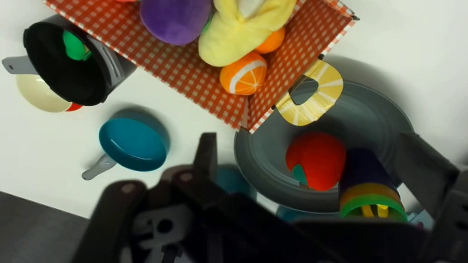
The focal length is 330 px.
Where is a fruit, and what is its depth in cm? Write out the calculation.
Pixel: (316, 160)
Edge pixels: (287, 149), (343, 169)
Apparent size = √((343 - 287)² + (169 - 149)²) = 59 px
True size ≈ 7.8 cm
Depth = focal length · true size / apparent size = 330 · 7.8 / 59 = 43.6 cm
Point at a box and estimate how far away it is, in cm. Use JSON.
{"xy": [162, 66], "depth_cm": 37.2}
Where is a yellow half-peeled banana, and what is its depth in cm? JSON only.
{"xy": [230, 39], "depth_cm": 32.4}
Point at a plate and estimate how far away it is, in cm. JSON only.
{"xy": [384, 114], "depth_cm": 44.0}
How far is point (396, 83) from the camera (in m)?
0.43
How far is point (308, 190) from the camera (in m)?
0.55
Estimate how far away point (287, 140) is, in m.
0.50
